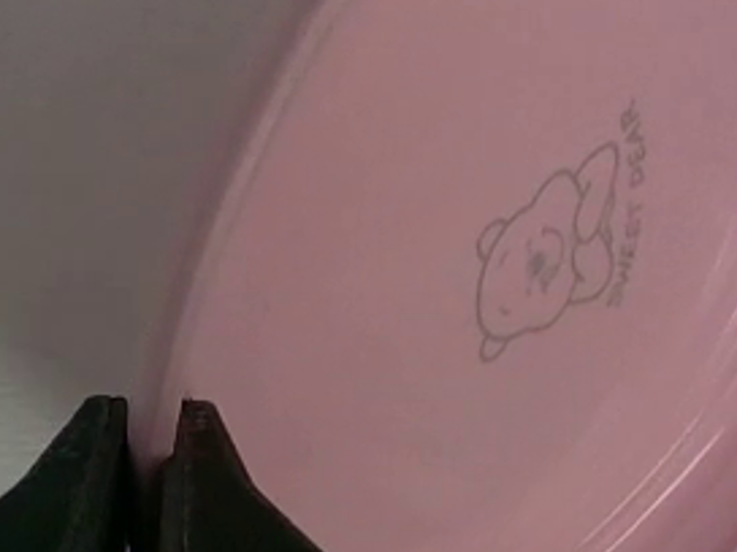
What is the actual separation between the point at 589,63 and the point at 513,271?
38mm

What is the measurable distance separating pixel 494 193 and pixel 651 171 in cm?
4.0

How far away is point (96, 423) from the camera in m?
0.128

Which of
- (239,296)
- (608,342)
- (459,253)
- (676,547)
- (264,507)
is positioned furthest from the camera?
(676,547)

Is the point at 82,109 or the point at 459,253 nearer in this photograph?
the point at 459,253

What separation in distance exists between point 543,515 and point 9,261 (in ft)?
0.413

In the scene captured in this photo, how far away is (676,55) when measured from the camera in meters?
0.200

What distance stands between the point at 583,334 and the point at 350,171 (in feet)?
0.238

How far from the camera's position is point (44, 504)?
98 millimetres

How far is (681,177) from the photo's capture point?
214 mm

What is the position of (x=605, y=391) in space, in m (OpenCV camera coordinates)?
(0.047, 0.024, 0.225)

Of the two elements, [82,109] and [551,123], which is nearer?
[551,123]

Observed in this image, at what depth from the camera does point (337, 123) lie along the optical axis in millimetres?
158

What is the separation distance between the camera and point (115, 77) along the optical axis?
226 mm

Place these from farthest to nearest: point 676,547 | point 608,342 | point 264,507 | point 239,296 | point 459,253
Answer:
point 676,547 → point 608,342 → point 459,253 → point 239,296 → point 264,507

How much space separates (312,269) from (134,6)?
93mm

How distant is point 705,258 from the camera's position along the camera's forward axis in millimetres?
229

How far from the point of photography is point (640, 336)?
0.741 ft

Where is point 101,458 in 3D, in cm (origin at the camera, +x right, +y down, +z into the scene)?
(-2.9, 2.0, 11.4)

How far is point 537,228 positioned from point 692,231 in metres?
0.044

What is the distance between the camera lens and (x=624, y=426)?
23.3cm

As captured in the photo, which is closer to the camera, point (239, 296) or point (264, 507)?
point (264, 507)

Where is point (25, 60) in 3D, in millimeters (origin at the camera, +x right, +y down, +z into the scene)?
(-72, -46, 216)
